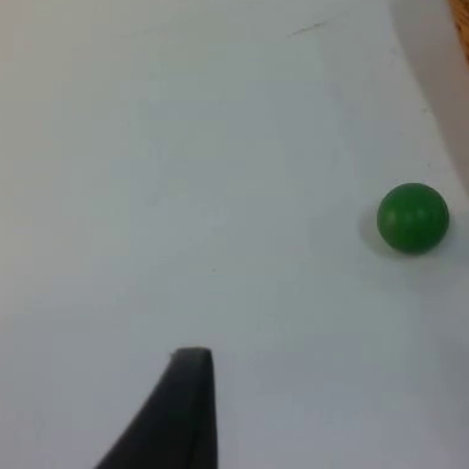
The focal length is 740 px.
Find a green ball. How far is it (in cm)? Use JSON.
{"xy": [413, 217], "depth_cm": 45.0}
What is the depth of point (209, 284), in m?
0.465
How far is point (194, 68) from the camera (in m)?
0.600
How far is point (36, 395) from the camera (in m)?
0.422
